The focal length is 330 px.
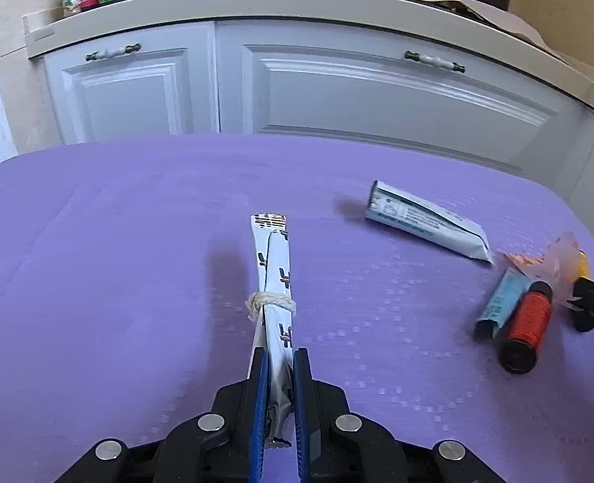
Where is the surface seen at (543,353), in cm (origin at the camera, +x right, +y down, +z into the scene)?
(15.2, 6.2, 15.3)

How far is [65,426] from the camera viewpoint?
0.347 feet

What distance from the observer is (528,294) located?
0.546ft

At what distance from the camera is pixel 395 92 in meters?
0.558

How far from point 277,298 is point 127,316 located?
8.6cm

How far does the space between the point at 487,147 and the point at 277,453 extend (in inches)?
28.14

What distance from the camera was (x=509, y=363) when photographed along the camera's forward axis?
142 mm

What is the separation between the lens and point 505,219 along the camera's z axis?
25.6 centimetres

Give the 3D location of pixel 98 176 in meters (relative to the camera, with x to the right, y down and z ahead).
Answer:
(-0.182, -0.065, 0.264)

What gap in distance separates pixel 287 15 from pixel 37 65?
0.529m

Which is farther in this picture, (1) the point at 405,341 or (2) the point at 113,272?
(2) the point at 113,272

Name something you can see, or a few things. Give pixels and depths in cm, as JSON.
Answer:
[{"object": "purple table", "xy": [65, 280], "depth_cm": 17.1}, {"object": "red bottle", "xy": [529, 319], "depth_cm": 14.8}]

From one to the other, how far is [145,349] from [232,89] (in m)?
0.547

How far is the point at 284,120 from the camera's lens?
615 mm

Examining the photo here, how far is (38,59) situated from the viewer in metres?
0.462

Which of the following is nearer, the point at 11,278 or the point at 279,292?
the point at 279,292

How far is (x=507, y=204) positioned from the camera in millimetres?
278

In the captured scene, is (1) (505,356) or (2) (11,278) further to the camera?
(2) (11,278)
